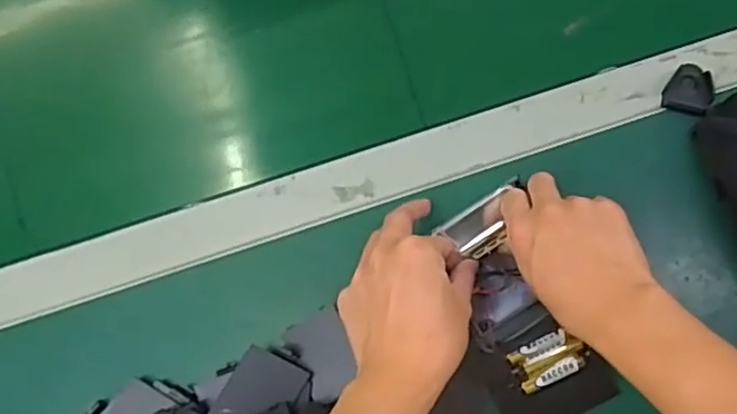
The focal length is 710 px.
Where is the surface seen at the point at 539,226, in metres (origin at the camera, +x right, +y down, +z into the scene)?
(0.107, 0.012, 0.432)

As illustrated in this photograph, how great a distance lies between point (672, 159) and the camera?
0.50 metres

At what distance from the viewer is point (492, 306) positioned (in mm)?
526

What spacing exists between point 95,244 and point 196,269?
2.96 inches

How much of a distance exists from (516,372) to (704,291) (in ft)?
0.52

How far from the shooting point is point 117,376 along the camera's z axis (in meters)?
0.55

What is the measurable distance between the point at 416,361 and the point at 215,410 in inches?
7.38

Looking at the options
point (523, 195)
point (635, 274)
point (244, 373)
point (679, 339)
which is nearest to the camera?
point (679, 339)

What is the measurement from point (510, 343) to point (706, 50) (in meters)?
0.27

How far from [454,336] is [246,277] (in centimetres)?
19.8

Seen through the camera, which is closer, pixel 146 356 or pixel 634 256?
pixel 634 256

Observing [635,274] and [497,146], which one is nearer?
[635,274]

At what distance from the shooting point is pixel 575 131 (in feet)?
1.73

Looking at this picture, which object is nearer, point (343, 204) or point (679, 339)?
point (679, 339)

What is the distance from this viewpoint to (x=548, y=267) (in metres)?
0.42

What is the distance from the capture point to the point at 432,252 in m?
0.43

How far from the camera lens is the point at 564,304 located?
40.9 centimetres

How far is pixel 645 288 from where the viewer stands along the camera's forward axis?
384mm

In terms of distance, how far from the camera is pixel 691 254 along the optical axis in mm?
494

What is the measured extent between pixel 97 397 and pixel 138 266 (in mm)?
97

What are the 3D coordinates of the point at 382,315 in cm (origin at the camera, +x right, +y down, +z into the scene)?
(1.0, 6.3, 41.9)

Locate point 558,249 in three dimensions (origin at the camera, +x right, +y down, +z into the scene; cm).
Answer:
(11.5, 2.6, 41.8)

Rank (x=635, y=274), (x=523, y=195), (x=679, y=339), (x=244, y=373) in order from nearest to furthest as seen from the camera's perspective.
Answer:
(x=679, y=339) < (x=635, y=274) < (x=523, y=195) < (x=244, y=373)
